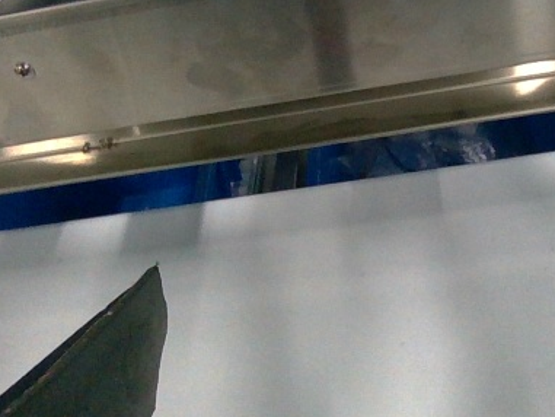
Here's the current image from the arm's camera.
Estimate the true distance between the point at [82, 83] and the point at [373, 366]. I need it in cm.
Somewhere around 19.9 cm.
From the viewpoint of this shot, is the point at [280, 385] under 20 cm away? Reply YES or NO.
NO
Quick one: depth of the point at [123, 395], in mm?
94 mm, roughly.
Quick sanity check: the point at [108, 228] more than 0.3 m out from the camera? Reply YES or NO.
YES
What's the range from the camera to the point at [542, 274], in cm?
It's 31.2 cm away.
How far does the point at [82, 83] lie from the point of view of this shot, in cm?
Estimated at 27.9 cm.
